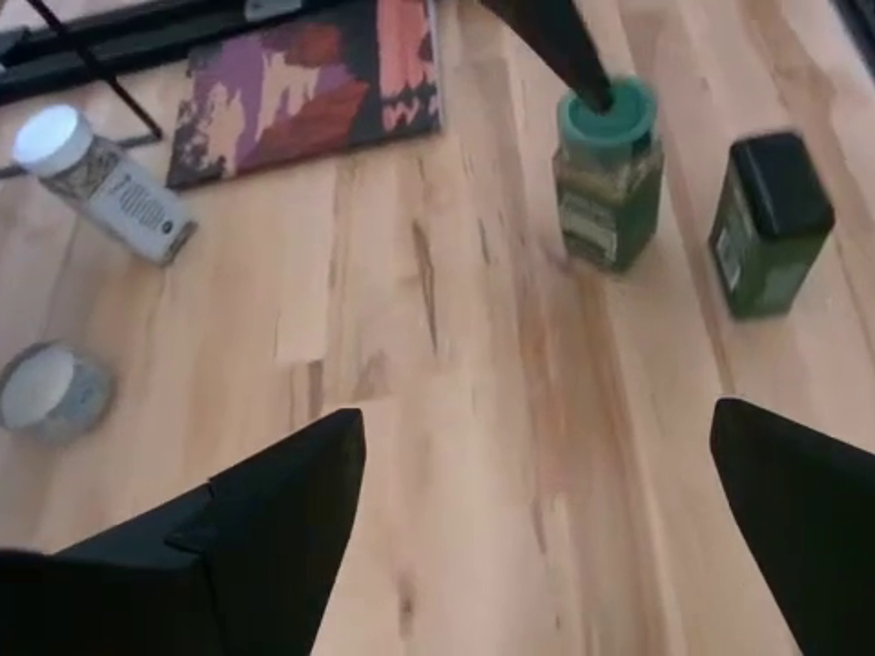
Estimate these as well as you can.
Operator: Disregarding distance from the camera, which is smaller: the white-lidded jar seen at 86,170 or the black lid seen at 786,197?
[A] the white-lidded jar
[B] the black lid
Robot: B
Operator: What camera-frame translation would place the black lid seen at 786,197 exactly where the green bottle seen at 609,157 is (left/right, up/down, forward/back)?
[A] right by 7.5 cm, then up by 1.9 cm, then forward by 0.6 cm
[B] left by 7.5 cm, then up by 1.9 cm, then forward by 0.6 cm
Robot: B
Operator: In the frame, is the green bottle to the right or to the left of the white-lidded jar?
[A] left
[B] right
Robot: B
